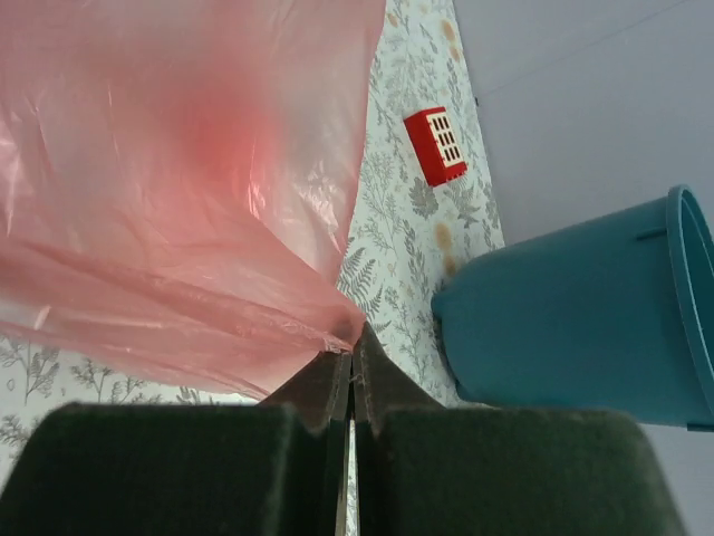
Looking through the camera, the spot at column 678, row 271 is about 35.5 centimetres away.
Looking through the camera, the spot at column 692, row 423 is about 38.5 centimetres away.
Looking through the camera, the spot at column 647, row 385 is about 38.2 centimetres away.
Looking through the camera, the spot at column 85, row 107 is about 25.7 centimetres away.
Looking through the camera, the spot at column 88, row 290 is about 22.8 centimetres away.
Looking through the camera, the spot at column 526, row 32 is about 70.1 centimetres away.
